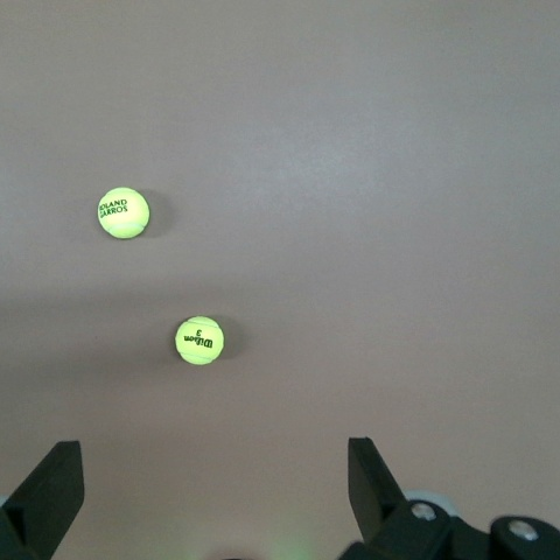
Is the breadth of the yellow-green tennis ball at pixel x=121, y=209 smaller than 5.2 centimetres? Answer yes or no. No.
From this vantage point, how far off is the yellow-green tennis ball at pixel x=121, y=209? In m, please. 0.591 metres.
